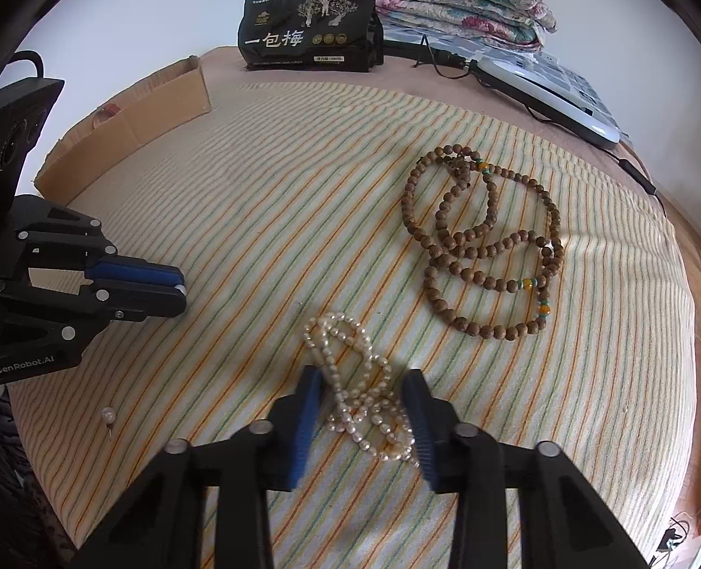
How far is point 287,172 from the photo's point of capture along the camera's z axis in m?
0.18

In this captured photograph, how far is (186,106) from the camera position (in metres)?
0.24

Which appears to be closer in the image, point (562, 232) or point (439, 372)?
point (439, 372)

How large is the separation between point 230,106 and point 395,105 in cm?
18.8

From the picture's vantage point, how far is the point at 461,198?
0.16 metres

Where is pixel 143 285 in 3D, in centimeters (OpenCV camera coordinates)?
(-10.4, -0.1, 11.5)

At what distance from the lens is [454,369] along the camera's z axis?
0.375ft

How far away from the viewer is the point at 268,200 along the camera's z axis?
0.17 m

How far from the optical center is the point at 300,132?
214 millimetres

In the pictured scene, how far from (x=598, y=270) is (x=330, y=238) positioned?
0.18 metres

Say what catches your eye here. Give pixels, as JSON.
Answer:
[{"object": "pillows", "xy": [463, 11]}]

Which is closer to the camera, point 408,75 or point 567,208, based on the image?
point 567,208

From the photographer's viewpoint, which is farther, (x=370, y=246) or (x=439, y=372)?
(x=370, y=246)

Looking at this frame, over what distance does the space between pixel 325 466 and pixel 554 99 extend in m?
0.42

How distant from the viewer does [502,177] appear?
0.18m

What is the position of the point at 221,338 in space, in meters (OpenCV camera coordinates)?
(-0.062, 0.025, 0.126)

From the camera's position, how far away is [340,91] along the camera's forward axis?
0.26 metres

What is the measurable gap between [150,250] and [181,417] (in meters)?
0.11
